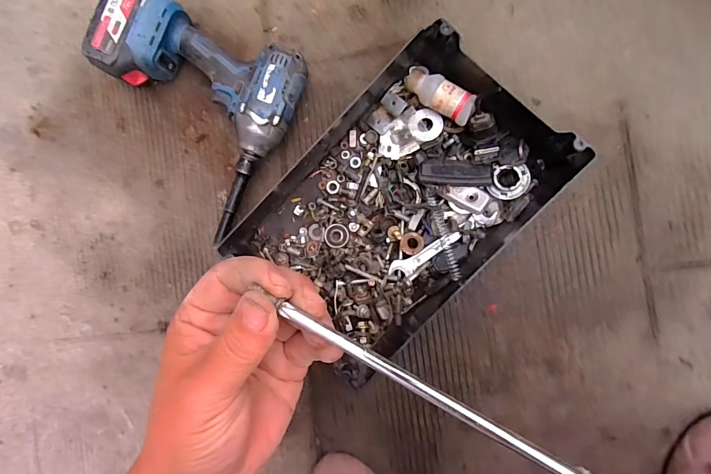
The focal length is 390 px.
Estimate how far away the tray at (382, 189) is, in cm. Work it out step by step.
Edge pixels: (447, 20), (223, 256)
Physical size ≈ 37.0 cm
Size in pixels = √((447 - 223)² + (256 - 20)²) = 325 px
Depth = focal length · physical size / size in pixels = 390 · 37.0 / 325 = 44.4 cm
